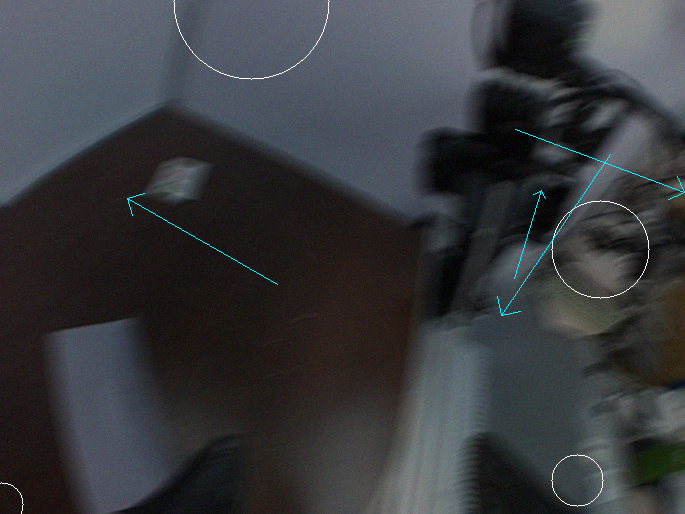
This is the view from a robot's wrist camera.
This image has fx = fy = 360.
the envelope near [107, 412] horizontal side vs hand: Left
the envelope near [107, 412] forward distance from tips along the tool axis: 15.1 cm
